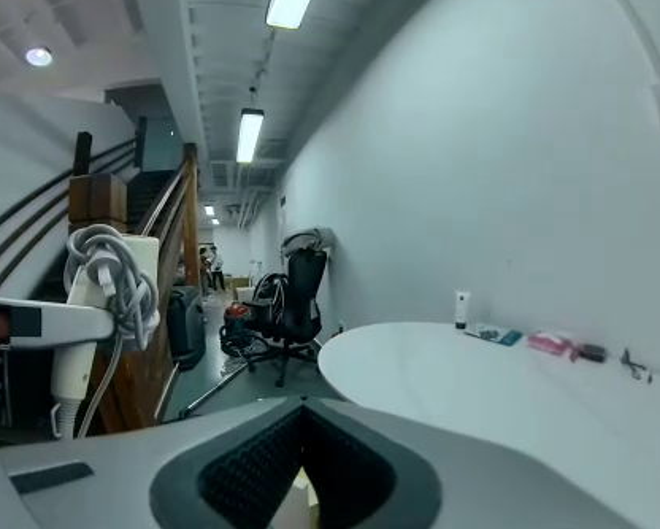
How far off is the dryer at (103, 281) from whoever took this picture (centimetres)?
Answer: 13.2 centimetres
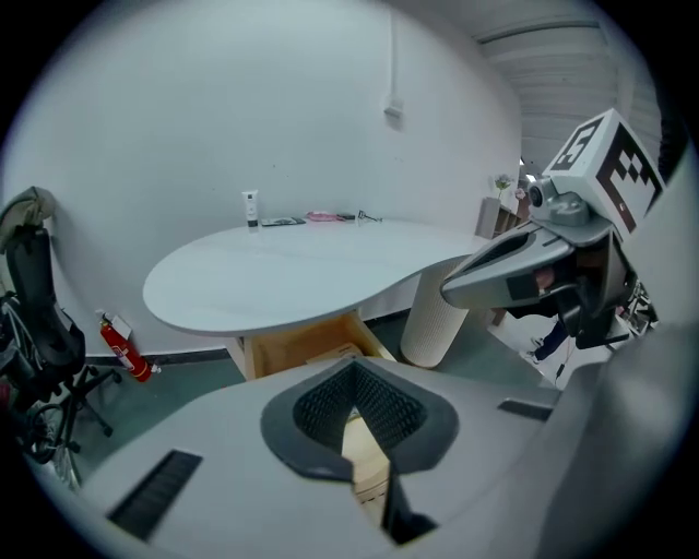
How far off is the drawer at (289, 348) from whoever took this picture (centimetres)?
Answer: 33.6 centimetres
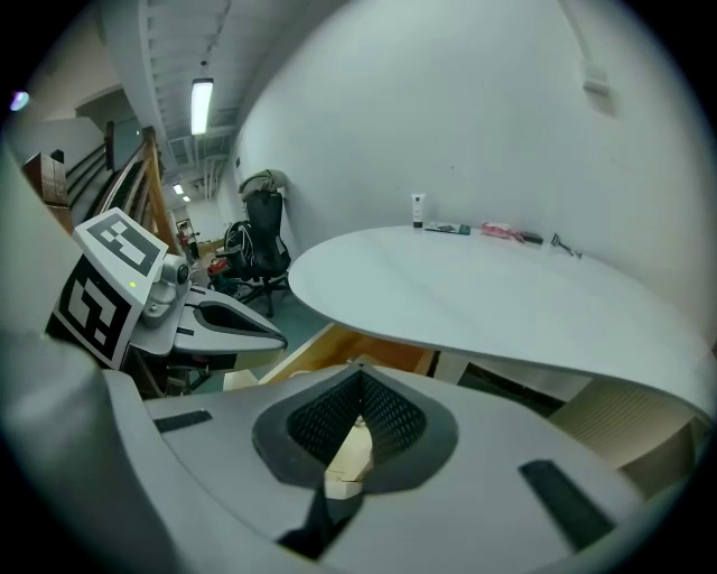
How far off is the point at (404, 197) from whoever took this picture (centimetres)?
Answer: 67.5 centimetres
